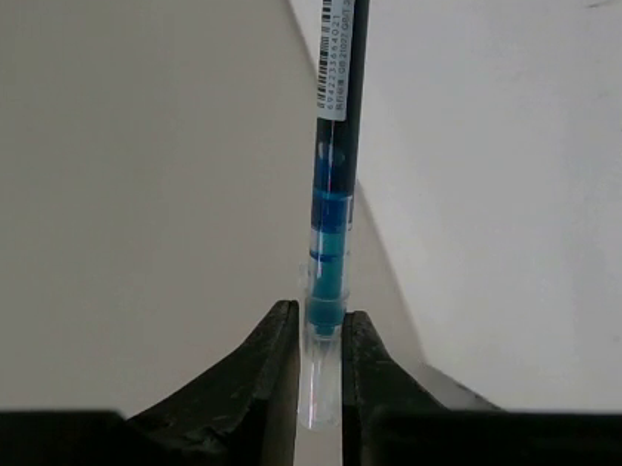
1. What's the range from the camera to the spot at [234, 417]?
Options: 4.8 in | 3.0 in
3.0 in
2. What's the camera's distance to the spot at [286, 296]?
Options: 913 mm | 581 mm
581 mm
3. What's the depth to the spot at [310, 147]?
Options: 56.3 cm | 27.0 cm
56.3 cm
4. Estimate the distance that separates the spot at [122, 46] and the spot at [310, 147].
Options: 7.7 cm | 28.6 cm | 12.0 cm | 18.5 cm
18.5 cm
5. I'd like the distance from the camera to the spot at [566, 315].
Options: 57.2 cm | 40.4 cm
40.4 cm
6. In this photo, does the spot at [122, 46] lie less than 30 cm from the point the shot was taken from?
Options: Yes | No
No
